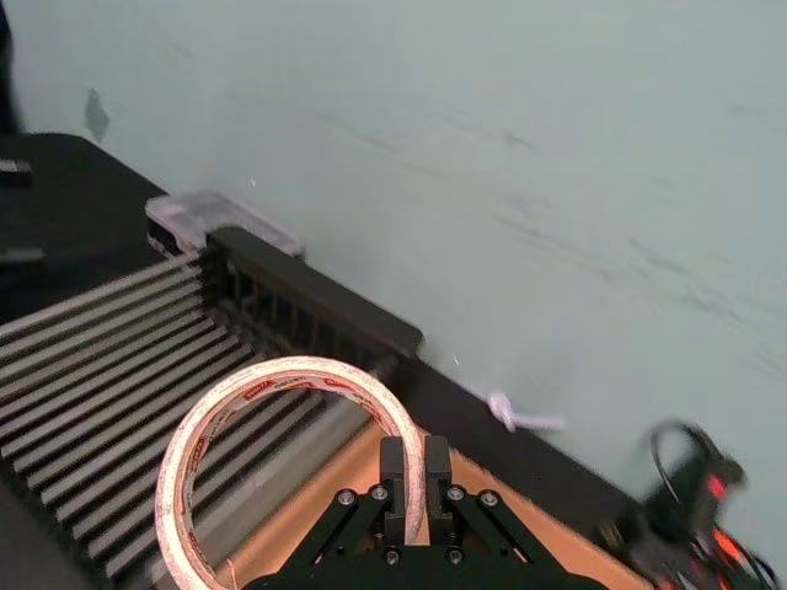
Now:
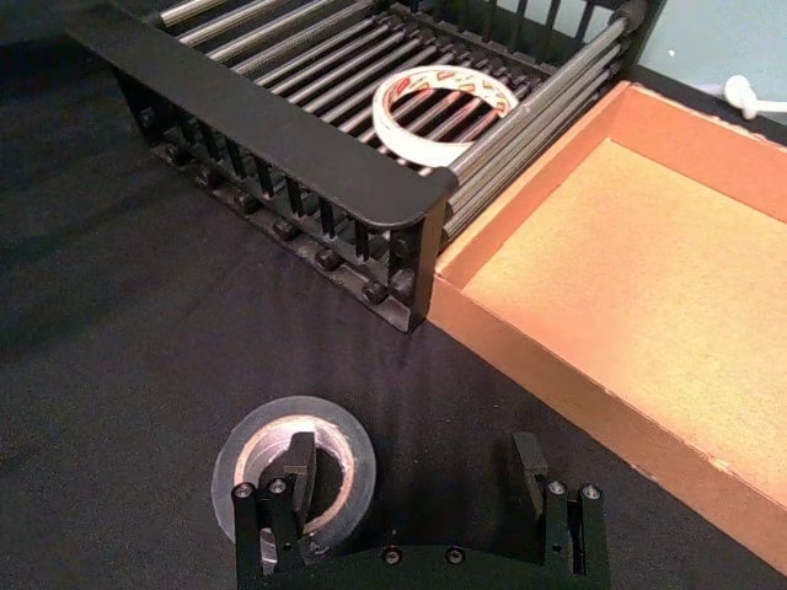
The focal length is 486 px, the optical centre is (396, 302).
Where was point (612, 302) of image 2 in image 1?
out of view
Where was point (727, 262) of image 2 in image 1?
out of view
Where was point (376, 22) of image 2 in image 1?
[204, 316]
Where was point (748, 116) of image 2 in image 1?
[509, 429]
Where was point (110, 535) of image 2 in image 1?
out of view
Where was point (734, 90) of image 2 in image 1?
[495, 406]
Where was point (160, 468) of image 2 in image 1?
out of view
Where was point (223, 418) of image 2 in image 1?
out of view
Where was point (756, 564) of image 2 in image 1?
out of view
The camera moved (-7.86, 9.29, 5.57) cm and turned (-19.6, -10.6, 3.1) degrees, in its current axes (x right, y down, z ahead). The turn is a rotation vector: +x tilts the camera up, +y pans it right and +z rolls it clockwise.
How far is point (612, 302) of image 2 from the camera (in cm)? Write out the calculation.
Same point in image 1: out of view, so can't triangulate
Estimated depth ≈ 25.0 cm
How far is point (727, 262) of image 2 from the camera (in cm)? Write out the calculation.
Same point in image 1: out of view, so can't triangulate
Estimated depth ≈ 26.7 cm
